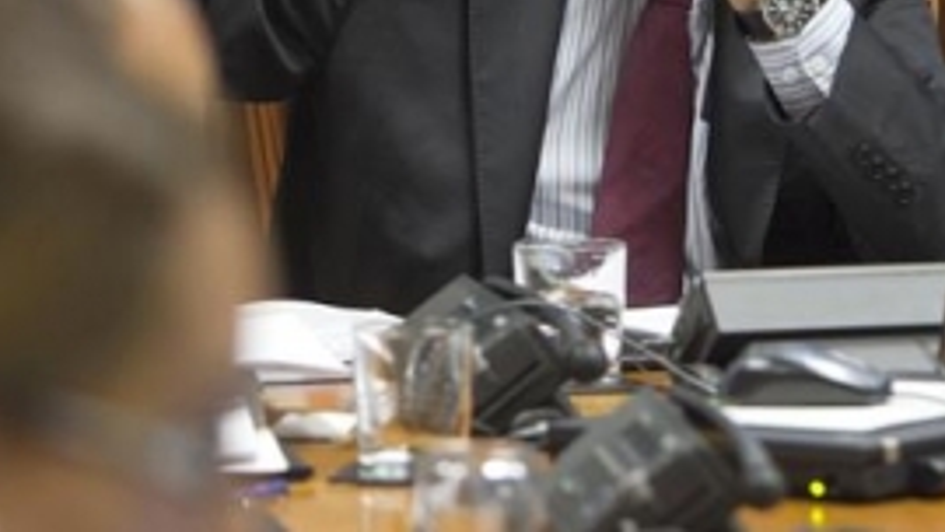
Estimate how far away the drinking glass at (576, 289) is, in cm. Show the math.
Opposite edges: (603, 238), (603, 383)
True span ~ 12.2 cm
Span in the image = 383 - 238 = 145 px
Focal length ~ 6380 px
Depth = focal length * true span / span in the image = 6380 * 12.2 / 145 = 536.8 cm
